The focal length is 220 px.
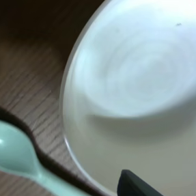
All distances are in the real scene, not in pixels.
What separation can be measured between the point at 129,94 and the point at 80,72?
0.118ft

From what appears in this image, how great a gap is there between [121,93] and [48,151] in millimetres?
64

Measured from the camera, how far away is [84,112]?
0.136 m

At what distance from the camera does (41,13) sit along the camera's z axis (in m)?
0.122

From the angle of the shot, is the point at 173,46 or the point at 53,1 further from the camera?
the point at 173,46

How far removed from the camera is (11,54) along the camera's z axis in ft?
0.411

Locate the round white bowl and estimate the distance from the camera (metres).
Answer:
(153, 86), 0.150 metres

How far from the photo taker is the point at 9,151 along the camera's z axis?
13.6cm

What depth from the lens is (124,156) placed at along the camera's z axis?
5.46 inches

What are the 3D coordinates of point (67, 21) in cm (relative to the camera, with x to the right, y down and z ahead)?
(-1.8, -4.4, 12.7)

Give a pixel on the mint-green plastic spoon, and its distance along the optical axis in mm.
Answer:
(4,147), 135 mm

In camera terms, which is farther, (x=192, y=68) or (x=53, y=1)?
(x=192, y=68)

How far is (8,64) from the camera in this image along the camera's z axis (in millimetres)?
127

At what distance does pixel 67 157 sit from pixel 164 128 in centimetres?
6.8

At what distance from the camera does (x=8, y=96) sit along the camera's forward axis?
13.3cm

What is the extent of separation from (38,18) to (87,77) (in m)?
0.044

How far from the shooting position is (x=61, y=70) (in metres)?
0.136

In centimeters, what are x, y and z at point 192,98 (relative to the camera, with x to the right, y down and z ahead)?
(5.8, 0.1, 15.7)
